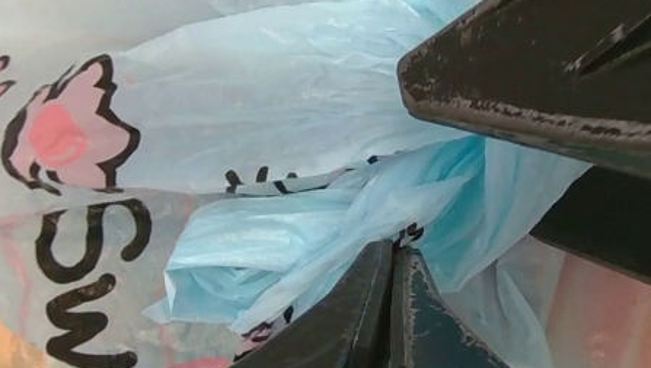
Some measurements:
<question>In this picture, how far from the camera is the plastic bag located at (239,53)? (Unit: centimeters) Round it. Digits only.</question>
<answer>15</answer>
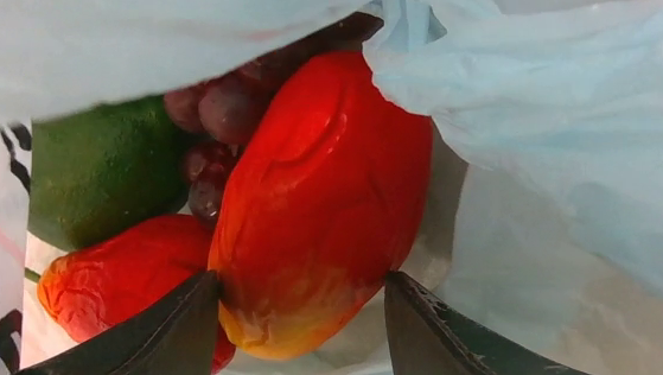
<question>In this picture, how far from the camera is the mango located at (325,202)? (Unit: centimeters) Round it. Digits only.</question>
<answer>12</answer>
